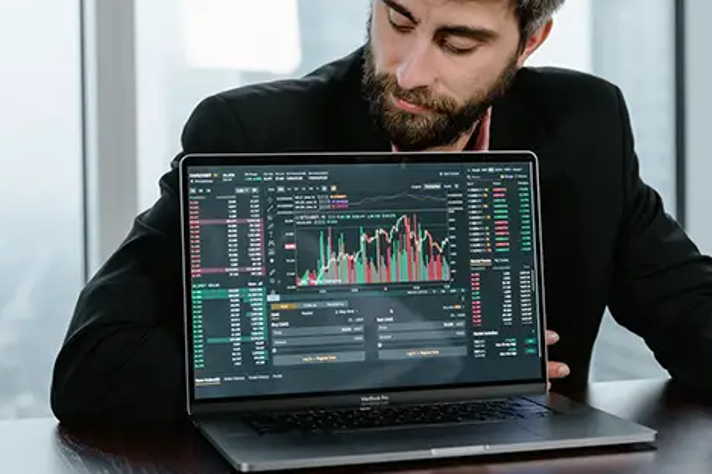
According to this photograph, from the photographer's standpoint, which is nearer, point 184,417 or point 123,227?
point 184,417

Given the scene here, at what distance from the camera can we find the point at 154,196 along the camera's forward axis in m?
2.52

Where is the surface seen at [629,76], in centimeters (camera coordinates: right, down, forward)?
(60, -35, 287)

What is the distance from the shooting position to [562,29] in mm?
2749

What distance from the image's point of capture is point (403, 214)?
52.1 inches

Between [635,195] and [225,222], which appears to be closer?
[225,222]

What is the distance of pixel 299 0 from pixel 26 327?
0.80 meters

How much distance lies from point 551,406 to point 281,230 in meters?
0.32

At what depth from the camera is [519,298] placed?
1.35 meters

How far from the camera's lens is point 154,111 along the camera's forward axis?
2.51m

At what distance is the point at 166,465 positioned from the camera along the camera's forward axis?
1164mm

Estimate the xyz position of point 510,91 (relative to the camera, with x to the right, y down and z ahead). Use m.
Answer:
(0.22, -0.21, 1.89)

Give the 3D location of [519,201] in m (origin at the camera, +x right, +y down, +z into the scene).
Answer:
(0.17, -0.04, 1.36)

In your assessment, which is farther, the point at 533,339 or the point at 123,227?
the point at 123,227

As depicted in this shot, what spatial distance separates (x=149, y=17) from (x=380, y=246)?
133 cm

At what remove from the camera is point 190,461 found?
3.85ft

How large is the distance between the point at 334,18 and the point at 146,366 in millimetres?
1348

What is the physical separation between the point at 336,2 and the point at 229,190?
1.37 m

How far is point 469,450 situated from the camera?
1144 mm

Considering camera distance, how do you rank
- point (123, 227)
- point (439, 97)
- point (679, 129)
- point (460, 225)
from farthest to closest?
point (679, 129) > point (123, 227) > point (439, 97) > point (460, 225)

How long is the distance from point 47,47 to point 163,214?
1.01 meters

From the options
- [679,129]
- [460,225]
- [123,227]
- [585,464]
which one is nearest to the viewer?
[585,464]

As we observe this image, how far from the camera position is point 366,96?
1.79 meters
